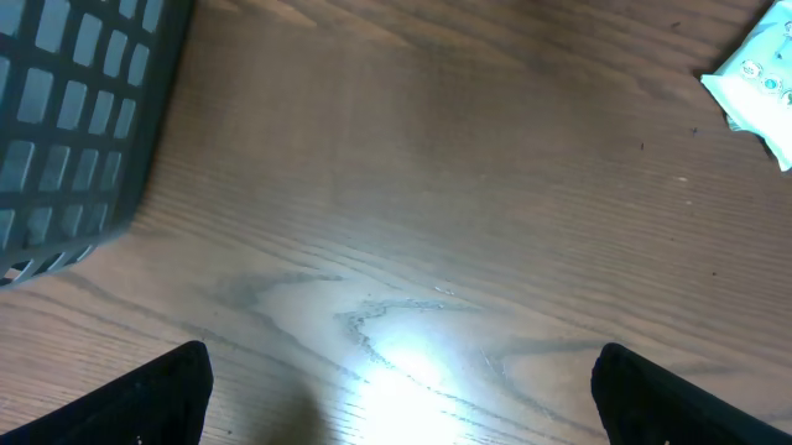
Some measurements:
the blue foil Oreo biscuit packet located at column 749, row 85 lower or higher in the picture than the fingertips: higher
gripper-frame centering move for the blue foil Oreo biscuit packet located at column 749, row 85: 25 centimetres right; 4 centimetres up
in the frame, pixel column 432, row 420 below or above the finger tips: below
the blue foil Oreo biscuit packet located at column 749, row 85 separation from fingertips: 33 centimetres
